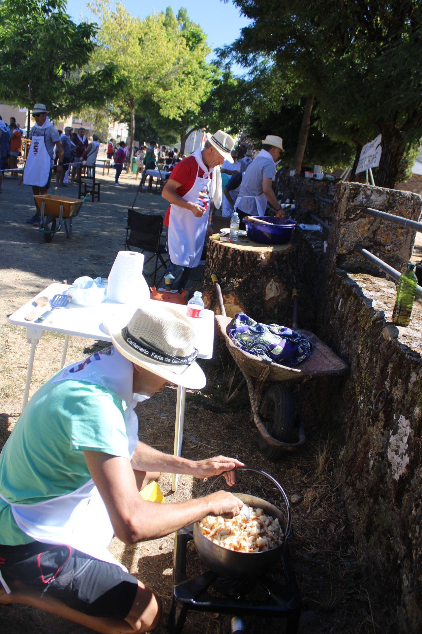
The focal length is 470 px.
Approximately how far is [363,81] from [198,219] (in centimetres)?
419

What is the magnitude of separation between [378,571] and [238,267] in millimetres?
2982

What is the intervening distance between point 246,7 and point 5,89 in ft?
24.1

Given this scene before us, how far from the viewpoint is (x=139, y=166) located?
85.2 ft

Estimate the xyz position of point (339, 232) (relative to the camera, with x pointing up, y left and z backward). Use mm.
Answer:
(733, -1114, -4094)

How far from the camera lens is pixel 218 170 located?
18.4 ft

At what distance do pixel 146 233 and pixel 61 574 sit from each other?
5551 millimetres

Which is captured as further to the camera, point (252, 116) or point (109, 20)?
point (109, 20)

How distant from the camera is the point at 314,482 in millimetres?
3176

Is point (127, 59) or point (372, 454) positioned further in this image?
point (127, 59)

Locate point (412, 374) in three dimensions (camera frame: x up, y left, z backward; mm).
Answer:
(-285, -994, -2322)

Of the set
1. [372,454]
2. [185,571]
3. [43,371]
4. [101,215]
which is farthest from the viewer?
[101,215]

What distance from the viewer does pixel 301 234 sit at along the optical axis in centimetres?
731

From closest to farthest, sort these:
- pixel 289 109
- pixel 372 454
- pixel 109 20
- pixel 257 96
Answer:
pixel 372 454 < pixel 257 96 < pixel 289 109 < pixel 109 20

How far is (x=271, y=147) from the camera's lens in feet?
22.0

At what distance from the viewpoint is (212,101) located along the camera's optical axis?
62.3 feet

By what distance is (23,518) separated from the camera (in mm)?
1791

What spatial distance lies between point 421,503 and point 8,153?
17.1 m

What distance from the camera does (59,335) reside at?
4863mm

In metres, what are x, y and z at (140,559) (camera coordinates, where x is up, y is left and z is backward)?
(-1.29, 0.37, -2.52)

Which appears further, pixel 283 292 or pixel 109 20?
pixel 109 20

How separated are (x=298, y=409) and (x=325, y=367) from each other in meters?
0.87

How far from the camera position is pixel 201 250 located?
5305 mm
